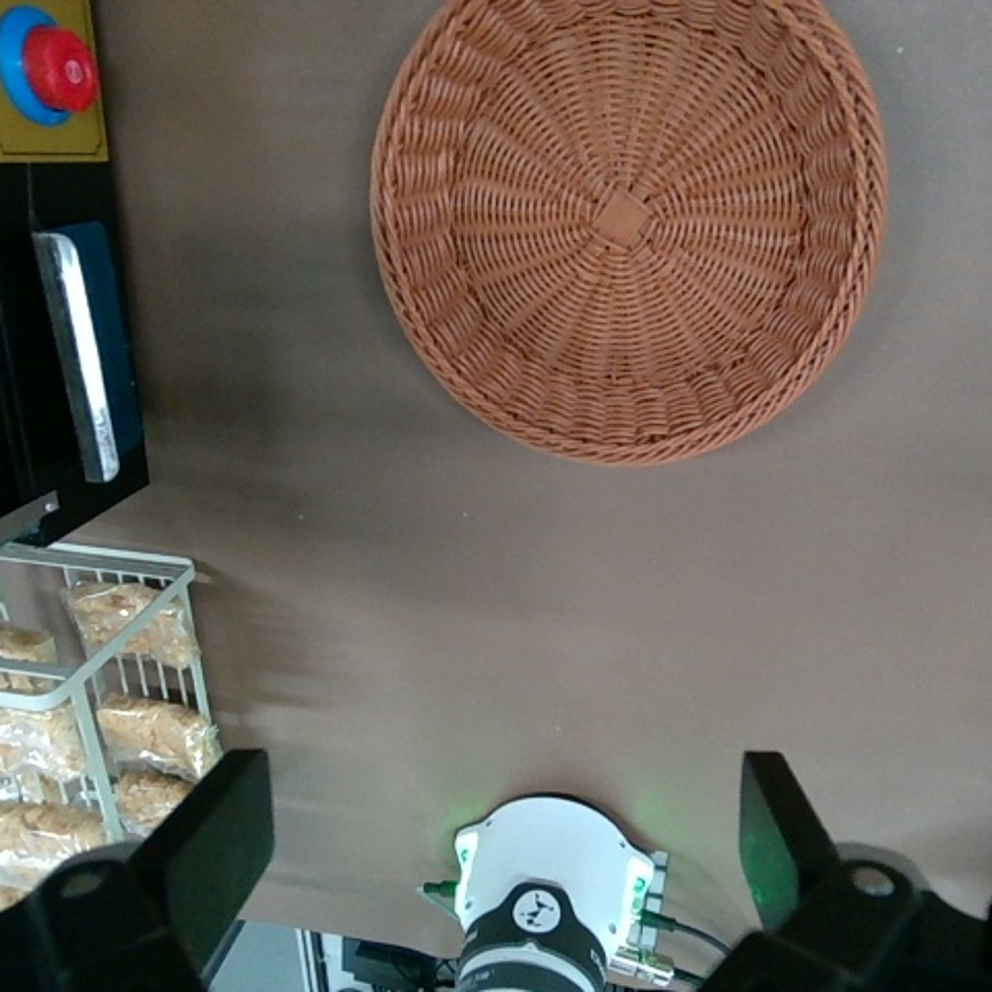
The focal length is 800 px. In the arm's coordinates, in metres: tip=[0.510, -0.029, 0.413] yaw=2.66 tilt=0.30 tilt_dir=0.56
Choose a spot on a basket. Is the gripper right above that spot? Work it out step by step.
Basket: pixel (633, 191)
Spot straight below the gripper: (643, 337)
Error right in the picture ≈ -0.009 m
Error up in the picture ≈ 0.090 m
Picture right, in the arm's axes = (cos(yaw), sin(yaw)) = (cos(2.66), sin(2.66)) = (-0.886, 0.463)
Picture up, in the arm's axes = (-sin(yaw), cos(yaw)) = (-0.463, -0.886)
Move = error right × picture right + error up × picture up = -0.009 × (-0.886, 0.463) + 0.090 × (-0.463, -0.886) = (-0.034, -0.084) m
Goal = tip + move = (0.510, -0.029) + (-0.034, -0.084) = (0.476, -0.113) m
Distance to move = √((-0.034)² + (-0.084)²) = 0.091 m
Lined up (within 0.02 m)? 0.091 ≥ 0.02, so no
